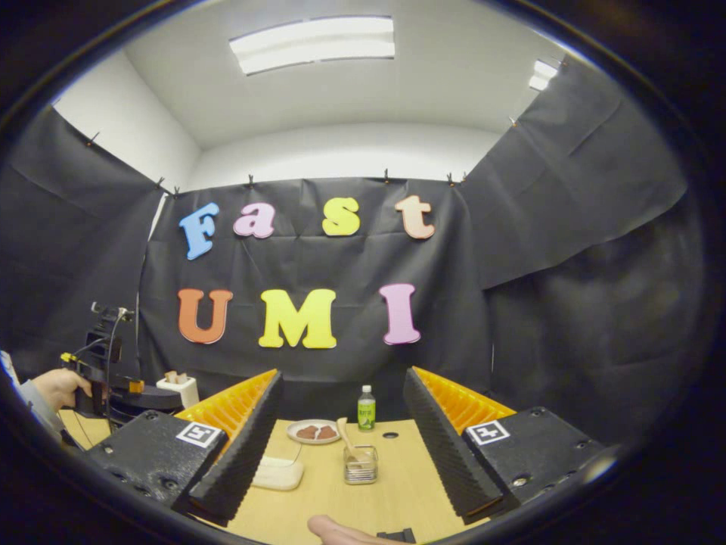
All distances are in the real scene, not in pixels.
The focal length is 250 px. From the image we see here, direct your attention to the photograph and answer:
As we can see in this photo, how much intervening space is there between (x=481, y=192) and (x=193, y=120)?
2526 millimetres

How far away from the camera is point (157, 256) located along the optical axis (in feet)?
3.17

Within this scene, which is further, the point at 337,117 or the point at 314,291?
the point at 337,117

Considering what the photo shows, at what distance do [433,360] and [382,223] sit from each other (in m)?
0.79

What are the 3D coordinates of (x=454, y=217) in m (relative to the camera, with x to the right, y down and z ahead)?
(0.497, -0.334, 1.222)

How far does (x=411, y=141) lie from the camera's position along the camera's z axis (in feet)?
6.05

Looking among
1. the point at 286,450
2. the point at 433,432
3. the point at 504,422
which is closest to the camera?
the point at 504,422

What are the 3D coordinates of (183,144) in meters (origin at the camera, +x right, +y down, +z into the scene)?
(-1.682, -1.436, 1.534)

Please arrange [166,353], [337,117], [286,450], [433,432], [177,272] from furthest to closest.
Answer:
1. [337,117]
2. [177,272]
3. [166,353]
4. [286,450]
5. [433,432]

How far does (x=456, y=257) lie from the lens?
115.2 centimetres

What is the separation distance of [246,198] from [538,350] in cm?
160.1

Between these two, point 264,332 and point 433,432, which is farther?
point 264,332

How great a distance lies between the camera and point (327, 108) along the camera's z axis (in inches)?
68.88

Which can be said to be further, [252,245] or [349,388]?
[252,245]

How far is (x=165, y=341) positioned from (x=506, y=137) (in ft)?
6.51

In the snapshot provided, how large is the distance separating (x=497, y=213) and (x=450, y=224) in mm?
277

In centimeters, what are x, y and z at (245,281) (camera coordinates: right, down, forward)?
(-55.2, 4.9, 105.2)

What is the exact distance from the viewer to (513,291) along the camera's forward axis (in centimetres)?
89.3

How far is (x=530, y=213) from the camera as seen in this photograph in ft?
2.54

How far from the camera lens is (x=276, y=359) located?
3.112ft

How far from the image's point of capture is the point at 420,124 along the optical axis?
1957 millimetres

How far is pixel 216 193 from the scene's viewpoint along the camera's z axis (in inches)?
45.60

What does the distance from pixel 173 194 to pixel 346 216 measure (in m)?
1.14
